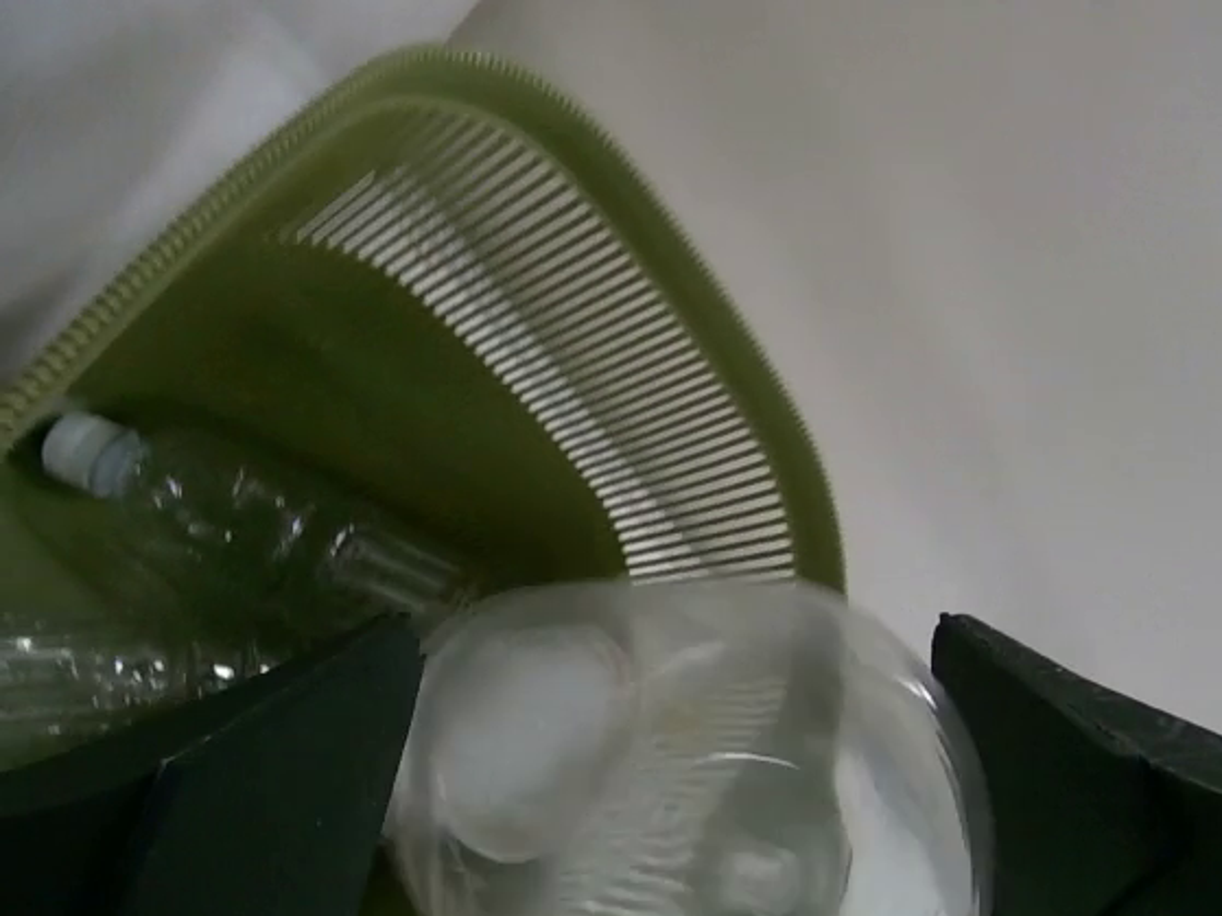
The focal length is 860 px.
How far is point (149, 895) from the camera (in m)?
0.079
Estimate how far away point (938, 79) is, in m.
0.464
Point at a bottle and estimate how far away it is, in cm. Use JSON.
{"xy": [250, 536], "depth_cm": 37.4}
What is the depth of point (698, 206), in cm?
56.4
